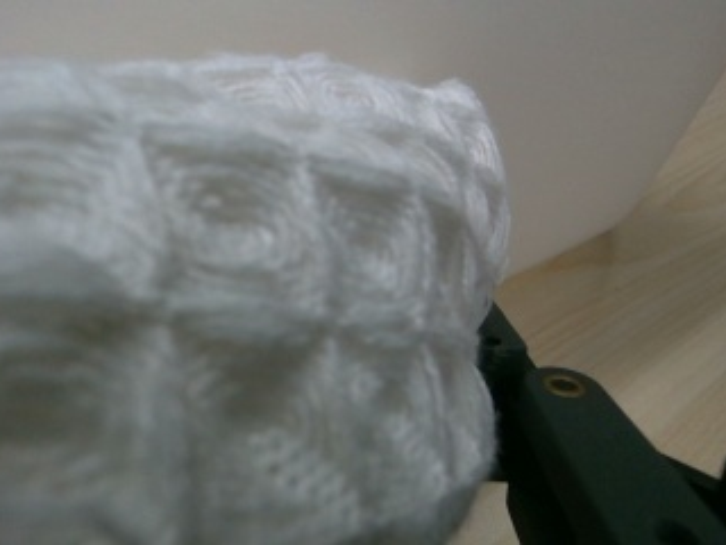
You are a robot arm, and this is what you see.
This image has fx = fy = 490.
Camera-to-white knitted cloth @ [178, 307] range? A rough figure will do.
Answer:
5 cm.
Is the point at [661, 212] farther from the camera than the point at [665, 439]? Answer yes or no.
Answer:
Yes.
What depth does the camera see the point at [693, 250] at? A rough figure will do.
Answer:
23 cm.
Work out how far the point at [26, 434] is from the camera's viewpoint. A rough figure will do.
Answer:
4 cm.
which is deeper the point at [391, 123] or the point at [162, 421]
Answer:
The point at [391, 123].
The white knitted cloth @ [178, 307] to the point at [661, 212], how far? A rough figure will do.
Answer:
26 cm.
